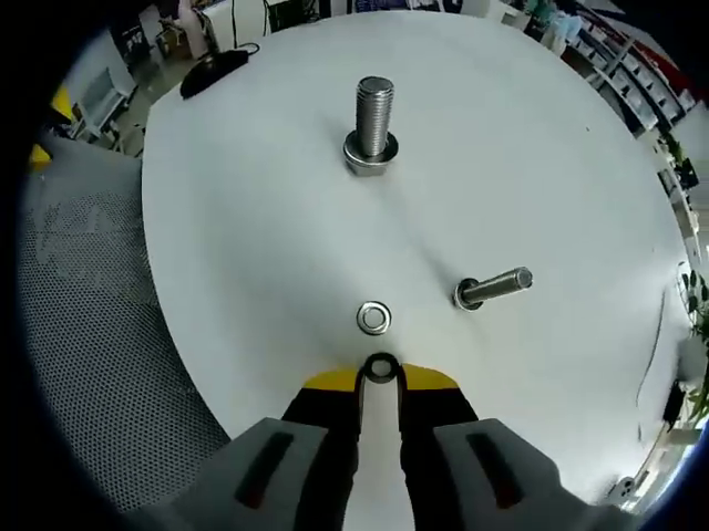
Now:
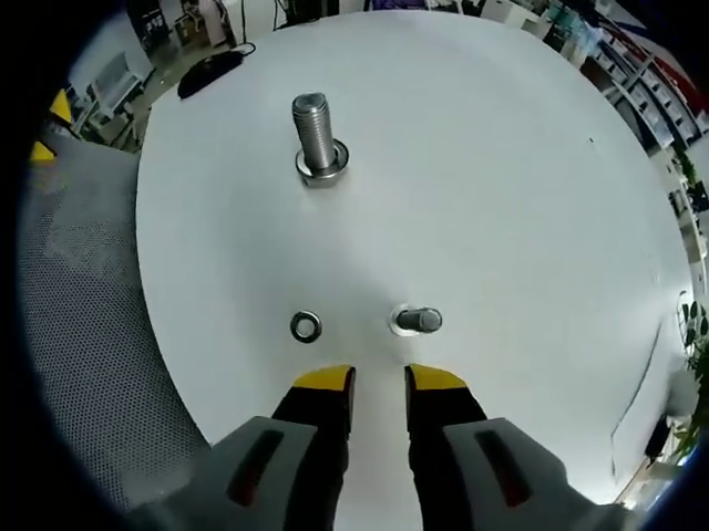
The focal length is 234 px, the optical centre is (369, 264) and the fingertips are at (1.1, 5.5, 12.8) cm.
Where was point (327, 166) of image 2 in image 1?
[378, 153]
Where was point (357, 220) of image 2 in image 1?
[411, 208]
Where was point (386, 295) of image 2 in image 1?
[447, 277]
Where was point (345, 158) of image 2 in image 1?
[394, 147]
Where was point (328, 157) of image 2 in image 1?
[381, 144]
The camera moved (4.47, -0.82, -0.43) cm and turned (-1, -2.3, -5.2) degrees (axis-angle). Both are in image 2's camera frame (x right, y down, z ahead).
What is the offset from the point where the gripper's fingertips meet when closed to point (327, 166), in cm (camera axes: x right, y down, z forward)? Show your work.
Same point in image 1: (378, 153)
Lens distortion: small
With the camera's turn undone = (378, 153) rotated by (1, 2.3, 5.2) degrees = (398, 149)
Shift in x = 398 - 327 = 71 px
Pixels from centre = 398 - 369 = 29 px
Depth = (focal length * move right - pixels from centre * move ahead) / shift = (234 * 4.47 - 29 * (-0.43)) / 71 = (1045.98 - (-12.47)) / 71 = 1058.45 / 71 = 14.9 cm
Right of the camera: about -2.9 cm
Down from the camera: about -6.7 cm
Offset = (right, down, depth) - fingertips = (-2.9, -6.7, 14.9) - (1.1, 5.5, 12.8) = (-4.0, -12.2, 2.1) cm
Between the fingers? no
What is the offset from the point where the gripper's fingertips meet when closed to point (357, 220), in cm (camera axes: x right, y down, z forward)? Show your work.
Same point in image 1: (411, 208)
Lens distortion: small
With the camera's turn undone = (411, 208) rotated by (1, 2.3, 5.2) degrees = (426, 208)
Shift in x = 426 - 357 = 69 px
Pixels from centre = 426 - 369 = 57 px
Depth = (focal length * move right - pixels from centre * move ahead) / shift = (234 * 4.47 - 57 * (-0.43)) / 69 = (1045.98 - (-24.51)) / 69 = 1070.49 / 69 = 15.5 cm
Right of the camera = (x - centre x) * depth / focal length = (357 - 369) * 15.5 / 234 = -0.8 cm
Down from the camera = (y - centre y) * depth / focal length = (220 - 264) * 15.5 / 234 = -2.9 cm
Offset = (right, down, depth) - fingertips = (-0.8, -2.9, 15.5) - (1.1, 5.5, 12.8) = (-1.9, -8.4, 2.7) cm
Between the fingers? no
